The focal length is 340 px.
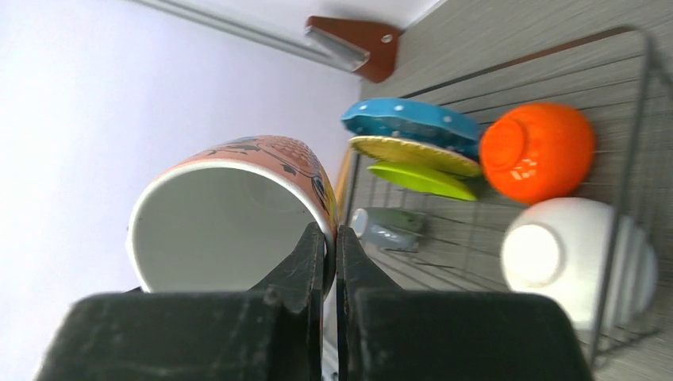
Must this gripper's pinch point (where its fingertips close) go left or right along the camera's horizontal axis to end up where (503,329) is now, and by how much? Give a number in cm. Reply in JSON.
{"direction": "right", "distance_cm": 1.9}

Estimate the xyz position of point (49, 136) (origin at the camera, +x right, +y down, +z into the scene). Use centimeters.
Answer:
(-59.6, -11.3, 70.0)

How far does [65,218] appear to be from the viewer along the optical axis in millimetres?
710

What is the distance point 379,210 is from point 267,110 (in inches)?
19.15

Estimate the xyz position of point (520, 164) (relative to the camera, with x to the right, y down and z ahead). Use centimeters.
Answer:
(17.8, -2.6, 33.4)

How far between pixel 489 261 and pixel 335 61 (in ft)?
2.297

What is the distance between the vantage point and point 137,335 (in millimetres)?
32

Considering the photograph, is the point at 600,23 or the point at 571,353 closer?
the point at 571,353

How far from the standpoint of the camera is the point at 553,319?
0.033 metres

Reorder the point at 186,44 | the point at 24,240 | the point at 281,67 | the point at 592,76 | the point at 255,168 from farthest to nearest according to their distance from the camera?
1. the point at 281,67
2. the point at 186,44
3. the point at 24,240
4. the point at 592,76
5. the point at 255,168

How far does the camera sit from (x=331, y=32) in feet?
2.322

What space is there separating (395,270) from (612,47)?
436mm

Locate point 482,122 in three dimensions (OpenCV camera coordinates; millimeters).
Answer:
(205, -98, 487)

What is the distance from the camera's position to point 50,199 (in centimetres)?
69.9

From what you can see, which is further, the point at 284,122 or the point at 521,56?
the point at 284,122

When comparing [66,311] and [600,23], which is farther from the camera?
[66,311]

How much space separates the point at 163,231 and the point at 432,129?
304mm

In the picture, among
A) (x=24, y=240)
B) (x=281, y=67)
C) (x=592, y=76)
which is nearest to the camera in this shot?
(x=592, y=76)

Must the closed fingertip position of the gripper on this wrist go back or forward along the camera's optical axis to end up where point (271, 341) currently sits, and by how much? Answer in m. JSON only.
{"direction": "back", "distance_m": 0.116}

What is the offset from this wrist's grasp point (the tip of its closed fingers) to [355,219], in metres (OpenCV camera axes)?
(0.030, 0.028, 0.405)

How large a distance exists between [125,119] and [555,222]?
2.711 feet

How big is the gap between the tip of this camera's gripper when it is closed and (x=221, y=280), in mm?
60

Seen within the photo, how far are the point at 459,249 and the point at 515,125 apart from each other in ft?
0.693

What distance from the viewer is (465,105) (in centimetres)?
52.5

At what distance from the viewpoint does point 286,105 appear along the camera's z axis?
90.4 cm

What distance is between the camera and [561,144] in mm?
315

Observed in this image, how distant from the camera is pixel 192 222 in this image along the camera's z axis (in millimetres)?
160
